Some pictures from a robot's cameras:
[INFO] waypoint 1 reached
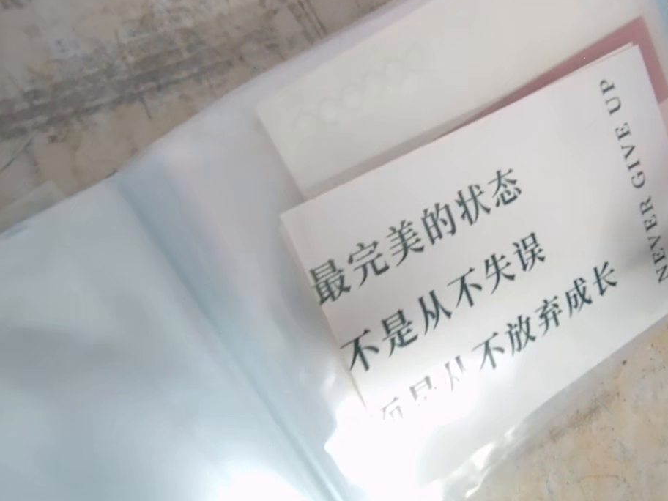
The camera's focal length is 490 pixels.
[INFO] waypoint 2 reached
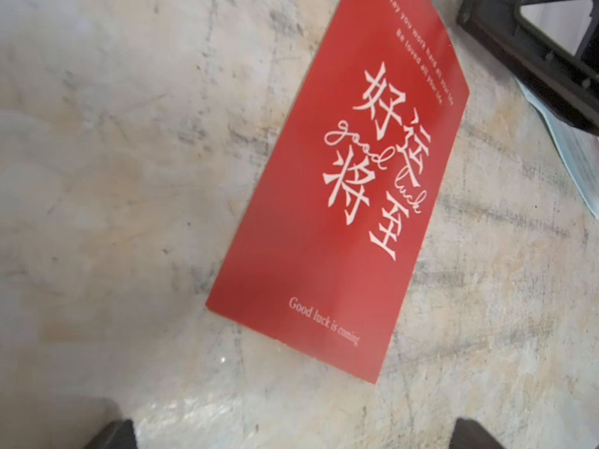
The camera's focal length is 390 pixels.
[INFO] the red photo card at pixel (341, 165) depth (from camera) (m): 0.141
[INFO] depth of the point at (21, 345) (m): 0.082
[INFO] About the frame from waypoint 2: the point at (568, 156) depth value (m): 0.303
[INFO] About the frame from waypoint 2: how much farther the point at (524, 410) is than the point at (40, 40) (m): 0.219
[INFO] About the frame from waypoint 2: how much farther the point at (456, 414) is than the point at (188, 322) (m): 0.114
